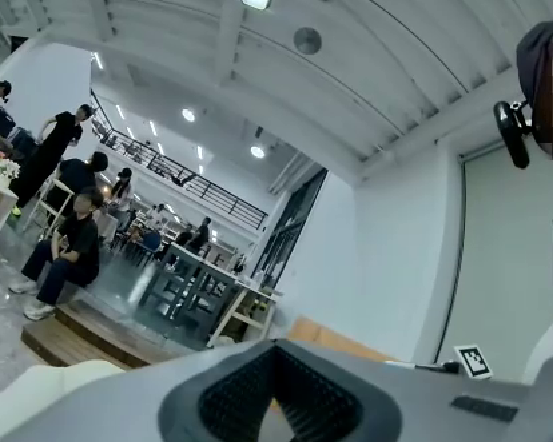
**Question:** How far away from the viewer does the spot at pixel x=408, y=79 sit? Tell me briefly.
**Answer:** 1.28 metres, roughly.

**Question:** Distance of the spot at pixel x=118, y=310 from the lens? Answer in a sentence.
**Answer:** That's 1.30 metres.

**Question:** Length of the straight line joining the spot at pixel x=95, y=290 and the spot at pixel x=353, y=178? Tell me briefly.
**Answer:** Around 2.83 metres.

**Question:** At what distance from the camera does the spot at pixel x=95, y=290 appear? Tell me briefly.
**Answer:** Approximately 1.35 metres.

